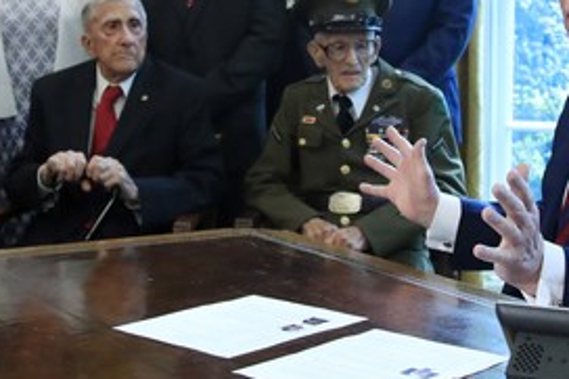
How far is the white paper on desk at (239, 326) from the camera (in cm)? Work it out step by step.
Endpoints: (117, 330), (364, 319)
Physical size ≈ 38.0 cm
Apparent size = sqrt((364 - 117)^2 + (330 - 319)^2) = 247 px
Focal length ≈ 1310 px
Depth = focal length * physical size / apparent size = 1310 * 38.0 / 247 = 201.5 cm
